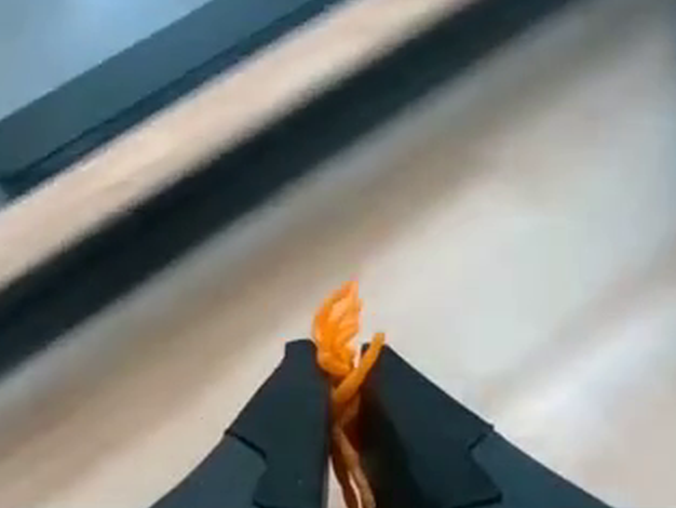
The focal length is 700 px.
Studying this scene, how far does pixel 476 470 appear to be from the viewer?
0.224 ft

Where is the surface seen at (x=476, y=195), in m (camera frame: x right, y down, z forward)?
(0.045, -0.019, 0.235)

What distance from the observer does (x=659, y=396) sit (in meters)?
0.23

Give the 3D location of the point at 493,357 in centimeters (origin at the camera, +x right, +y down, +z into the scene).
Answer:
(4.8, 3.3, 22.5)

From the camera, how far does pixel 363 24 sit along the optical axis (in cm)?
23.0

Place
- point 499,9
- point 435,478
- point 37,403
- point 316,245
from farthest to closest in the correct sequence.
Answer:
1. point 499,9
2. point 316,245
3. point 37,403
4. point 435,478

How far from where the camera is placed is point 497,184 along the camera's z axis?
23.7 centimetres

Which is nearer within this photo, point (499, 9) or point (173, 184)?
point (173, 184)

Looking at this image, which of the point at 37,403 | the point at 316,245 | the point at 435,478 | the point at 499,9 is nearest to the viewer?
the point at 435,478

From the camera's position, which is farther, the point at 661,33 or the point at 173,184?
the point at 661,33

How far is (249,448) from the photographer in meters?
0.07

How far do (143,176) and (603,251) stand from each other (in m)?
0.15

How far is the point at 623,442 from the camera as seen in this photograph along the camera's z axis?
22.6cm

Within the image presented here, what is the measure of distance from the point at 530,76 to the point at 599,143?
0.03m

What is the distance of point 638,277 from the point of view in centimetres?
23.9

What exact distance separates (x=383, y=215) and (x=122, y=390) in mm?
98

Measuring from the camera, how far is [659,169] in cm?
24.8

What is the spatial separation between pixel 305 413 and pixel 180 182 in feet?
0.47

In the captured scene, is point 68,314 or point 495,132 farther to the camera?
point 495,132

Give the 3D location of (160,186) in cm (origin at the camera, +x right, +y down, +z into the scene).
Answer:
(-5.3, -2.0, 20.7)

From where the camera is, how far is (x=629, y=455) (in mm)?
225

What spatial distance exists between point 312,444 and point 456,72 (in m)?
0.19

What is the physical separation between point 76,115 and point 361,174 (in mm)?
456
